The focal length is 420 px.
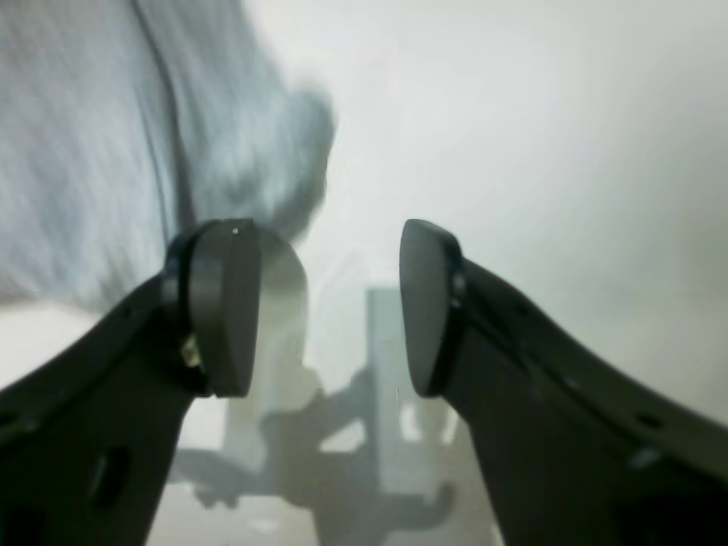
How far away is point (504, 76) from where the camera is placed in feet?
0.559

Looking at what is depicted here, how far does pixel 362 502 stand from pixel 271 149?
15.6 centimetres

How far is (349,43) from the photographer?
16.5 centimetres

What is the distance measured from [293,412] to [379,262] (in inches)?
2.92

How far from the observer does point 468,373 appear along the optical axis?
83 mm

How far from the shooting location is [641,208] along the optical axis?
178 millimetres

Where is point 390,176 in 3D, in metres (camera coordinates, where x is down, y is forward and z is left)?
(-0.040, 0.172, -0.011)

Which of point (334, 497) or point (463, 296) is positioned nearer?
point (463, 296)

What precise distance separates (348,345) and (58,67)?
0.511ft

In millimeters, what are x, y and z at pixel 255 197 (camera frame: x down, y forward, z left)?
(-30, 164, 43)

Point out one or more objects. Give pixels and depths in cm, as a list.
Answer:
- cloth (18, 152): 15.3 cm

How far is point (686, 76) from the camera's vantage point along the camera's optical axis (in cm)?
17.3

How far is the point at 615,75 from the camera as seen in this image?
0.172 meters

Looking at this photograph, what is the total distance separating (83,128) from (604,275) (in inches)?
8.59

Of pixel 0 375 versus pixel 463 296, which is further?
pixel 0 375

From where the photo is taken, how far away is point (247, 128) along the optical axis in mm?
162

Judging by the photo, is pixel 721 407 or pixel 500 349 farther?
pixel 721 407

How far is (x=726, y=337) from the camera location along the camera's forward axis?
0.186 meters
